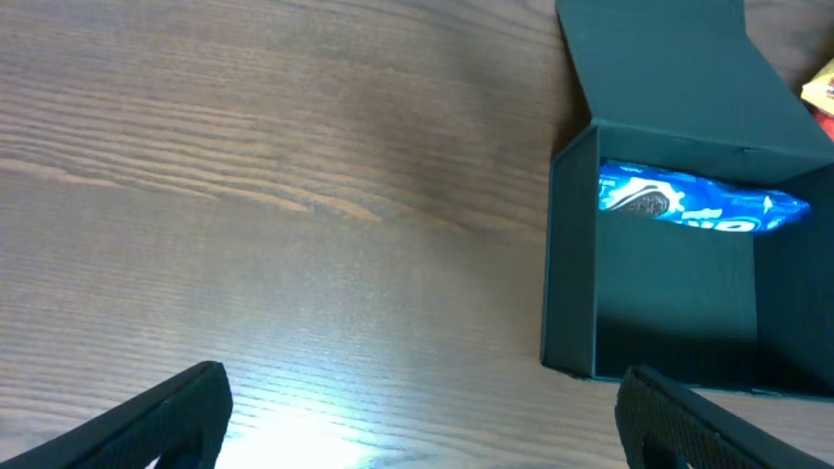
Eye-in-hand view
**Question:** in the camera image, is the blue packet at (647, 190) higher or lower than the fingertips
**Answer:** higher

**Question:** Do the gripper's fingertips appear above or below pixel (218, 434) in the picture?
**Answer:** above

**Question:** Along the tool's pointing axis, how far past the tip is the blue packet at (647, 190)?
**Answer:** around 245 mm

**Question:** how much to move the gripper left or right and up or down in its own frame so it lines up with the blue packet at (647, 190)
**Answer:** right: 180 mm, down: 43 mm

